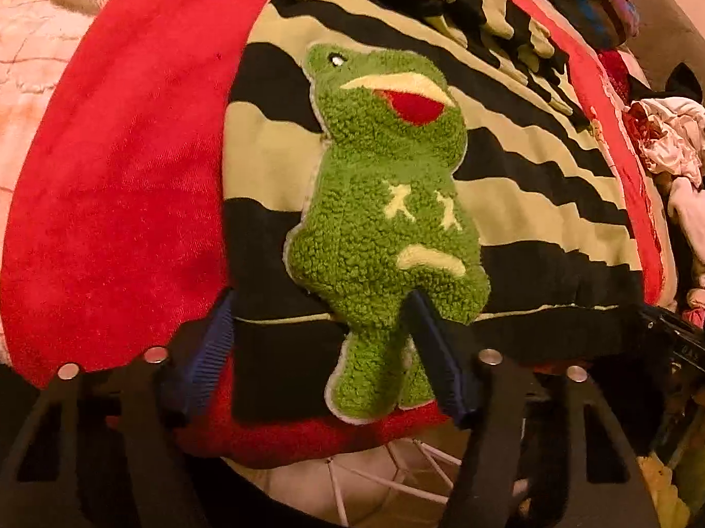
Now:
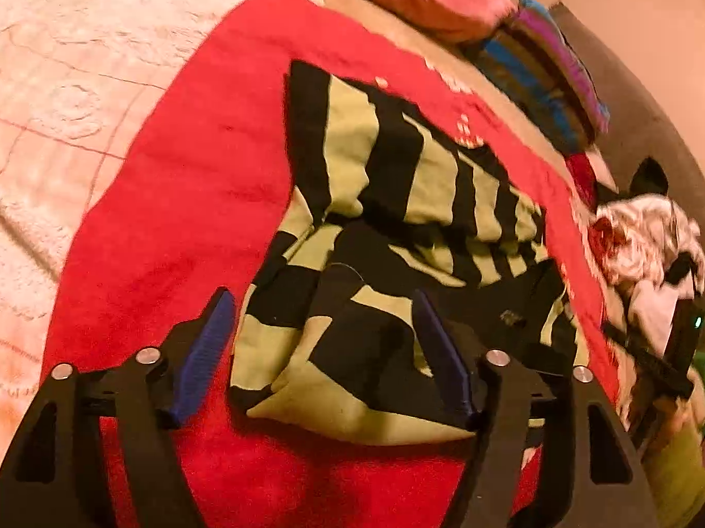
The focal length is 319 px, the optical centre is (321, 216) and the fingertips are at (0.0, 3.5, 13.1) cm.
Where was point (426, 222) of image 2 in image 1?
out of view
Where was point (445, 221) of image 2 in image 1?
out of view
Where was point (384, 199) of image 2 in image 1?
out of view
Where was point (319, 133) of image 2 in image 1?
out of view
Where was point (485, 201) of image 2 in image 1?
[494, 7]
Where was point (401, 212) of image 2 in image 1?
out of view
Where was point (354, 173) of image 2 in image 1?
out of view
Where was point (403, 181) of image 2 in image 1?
out of view
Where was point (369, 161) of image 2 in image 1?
out of view
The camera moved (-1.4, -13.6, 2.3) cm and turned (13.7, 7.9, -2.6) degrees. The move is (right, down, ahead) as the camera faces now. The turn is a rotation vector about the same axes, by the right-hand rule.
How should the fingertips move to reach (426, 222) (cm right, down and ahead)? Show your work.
Match in image 1: out of view, so can't triangulate
Depth ≈ 25.2 cm
Right of the camera ≈ 8.7 cm
Down from the camera ≈ 0.6 cm
From the fingertips = (right, down, depth) - fingertips = (8.7, 0.6, 25.2) - (0.0, 3.5, 13.1) = (8.7, -2.9, 12.1) cm
Between the fingers? no
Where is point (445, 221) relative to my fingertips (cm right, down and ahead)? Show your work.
Match in image 1: out of view, so can't triangulate
Depth ≈ 25.1 cm
Right of the camera ≈ 10.3 cm
Down from the camera ≈ 0.5 cm
From the fingertips = (right, down, depth) - fingertips = (10.3, 0.5, 25.1) - (0.0, 3.5, 13.1) = (10.3, -3.0, 12.0) cm
Between the fingers? no
